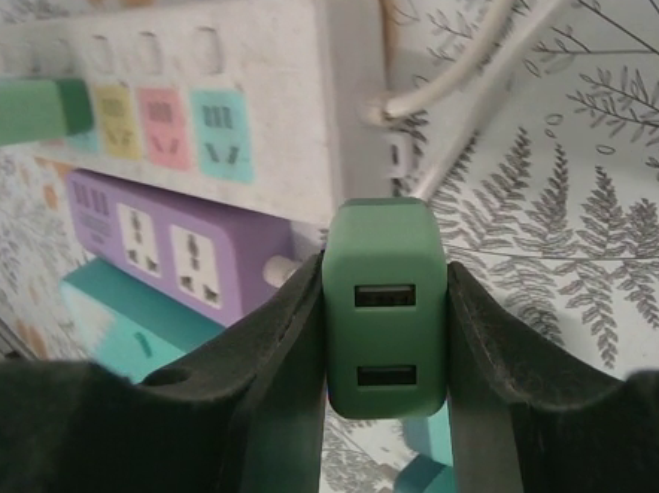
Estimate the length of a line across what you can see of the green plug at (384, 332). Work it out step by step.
Real size: about 4.7 cm
Opposite edges: (384, 200), (384, 417)
Size in the image = 417 - 200 = 217 px
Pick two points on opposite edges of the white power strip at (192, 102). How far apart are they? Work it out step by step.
Real size: about 7.4 cm
Opposite edges: (180, 5), (205, 198)
Size in the image = sqrt((205 - 180)^2 + (198 - 5)^2) = 195 px
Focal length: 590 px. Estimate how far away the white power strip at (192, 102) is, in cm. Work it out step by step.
Depth = focal length * real size / size in the image = 590 * 7.4 / 195 = 22.4 cm
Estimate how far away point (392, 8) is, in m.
0.193
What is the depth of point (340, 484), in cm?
28.9
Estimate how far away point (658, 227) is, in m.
0.157
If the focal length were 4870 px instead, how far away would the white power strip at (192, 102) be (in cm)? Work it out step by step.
Depth = focal length * real size / size in the image = 4870 * 7.4 / 195 = 184.8 cm
